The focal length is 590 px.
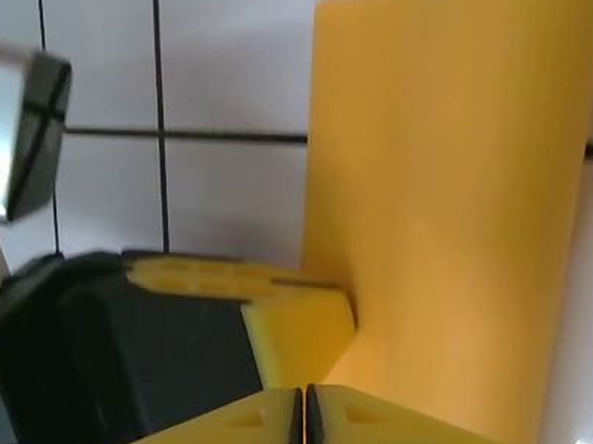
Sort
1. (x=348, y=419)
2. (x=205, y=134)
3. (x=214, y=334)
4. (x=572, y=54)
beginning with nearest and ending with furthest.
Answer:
(x=348, y=419), (x=572, y=54), (x=214, y=334), (x=205, y=134)

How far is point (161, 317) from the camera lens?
0.143 metres

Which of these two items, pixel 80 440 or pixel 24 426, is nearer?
pixel 24 426

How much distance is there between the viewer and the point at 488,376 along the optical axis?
5.41 inches

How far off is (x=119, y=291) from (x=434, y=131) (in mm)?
86

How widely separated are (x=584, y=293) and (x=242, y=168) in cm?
11.4

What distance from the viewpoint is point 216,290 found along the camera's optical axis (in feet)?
0.510

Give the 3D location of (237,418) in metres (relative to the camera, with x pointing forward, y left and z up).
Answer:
(0.078, 0.008, -0.026)

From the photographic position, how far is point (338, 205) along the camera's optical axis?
17.5cm

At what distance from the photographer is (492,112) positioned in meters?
0.121

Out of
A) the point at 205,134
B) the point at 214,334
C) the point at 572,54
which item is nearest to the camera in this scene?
the point at 572,54

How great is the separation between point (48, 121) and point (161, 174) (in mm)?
89

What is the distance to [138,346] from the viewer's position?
0.143 meters

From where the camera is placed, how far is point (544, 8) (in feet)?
0.365

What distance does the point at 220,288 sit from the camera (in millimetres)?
156

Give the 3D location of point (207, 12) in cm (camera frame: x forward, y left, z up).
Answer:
(20.3, 3.1, 7.4)

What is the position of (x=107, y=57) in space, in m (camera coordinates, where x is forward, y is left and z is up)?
(0.251, 0.082, 0.072)

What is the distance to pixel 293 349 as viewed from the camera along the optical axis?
15.3 cm

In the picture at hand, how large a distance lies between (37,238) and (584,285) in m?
0.285

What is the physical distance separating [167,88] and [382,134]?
4.06 inches

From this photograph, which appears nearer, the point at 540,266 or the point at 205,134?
the point at 540,266

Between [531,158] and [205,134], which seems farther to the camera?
[205,134]

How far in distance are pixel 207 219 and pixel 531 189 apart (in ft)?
0.420
